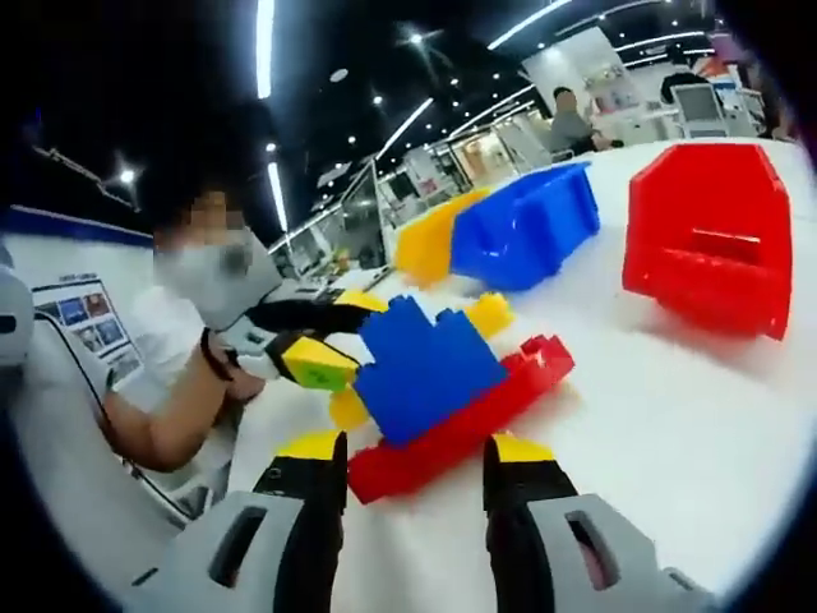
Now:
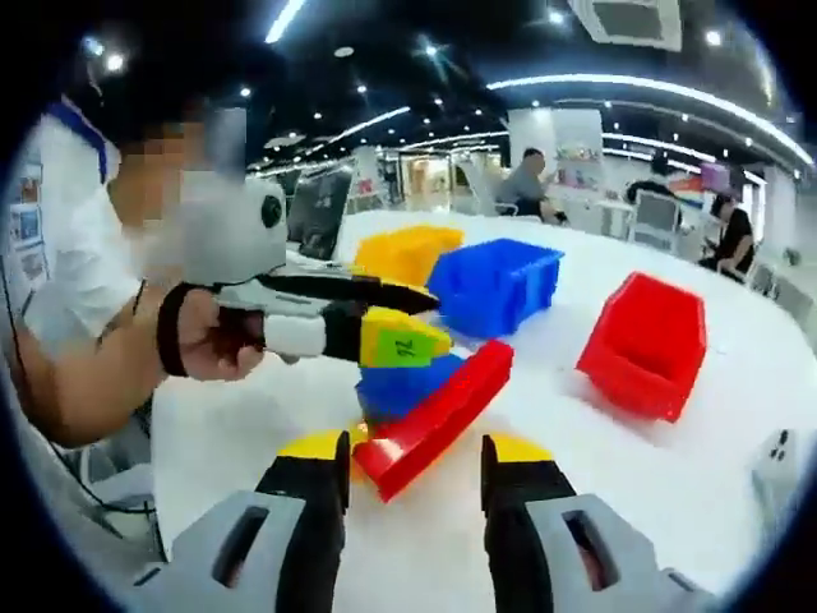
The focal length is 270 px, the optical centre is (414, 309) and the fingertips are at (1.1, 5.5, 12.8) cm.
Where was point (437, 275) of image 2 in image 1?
[457, 239]
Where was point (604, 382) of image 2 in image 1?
[667, 296]
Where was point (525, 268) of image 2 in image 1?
[534, 193]
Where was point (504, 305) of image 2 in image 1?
[534, 244]
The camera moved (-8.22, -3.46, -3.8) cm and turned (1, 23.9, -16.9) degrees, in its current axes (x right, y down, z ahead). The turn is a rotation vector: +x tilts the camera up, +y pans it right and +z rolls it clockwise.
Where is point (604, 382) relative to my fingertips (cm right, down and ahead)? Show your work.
In image 1: (667, 296)
Lens distortion: noticeable, but triangulation still works here
With the camera's turn undone = (667, 296) rotated by (-1, -23.9, 16.9) degrees = (504, 346)
Shift in x = 504 - 604 = -100 px
Pixels from centre = 504 - 414 = 90 px
Depth = (focal length * move right - pixels from centre * move ahead) / shift = (270 * (-8.22) - 90 * (-3.8)) / (-100) = (-2219.4 - (-342)) / (-100) = -1877.4 / (-100) = 18.8 cm
Right of the camera ~ 16.7 cm
Down from the camera ~ 6.5 cm
From the fingertips = (right, down, depth) - fingertips = (16.7, 6.5, 18.8) - (1.1, 5.5, 12.8) = (15.6, 1.0, 6.0) cm
Between the fingers? no
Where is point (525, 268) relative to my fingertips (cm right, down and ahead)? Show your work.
In image 1: (534, 193)
Lens distortion: too large to triangulate
Depth by eye ~ 27.3 cm
Right of the camera ~ 12.0 cm
Down from the camera ~ -4.4 cm
From the fingertips = (right, down, depth) - fingertips = (12.0, -4.4, 27.3) - (1.1, 5.5, 12.8) = (10.9, -9.9, 14.5) cm
Between the fingers? no
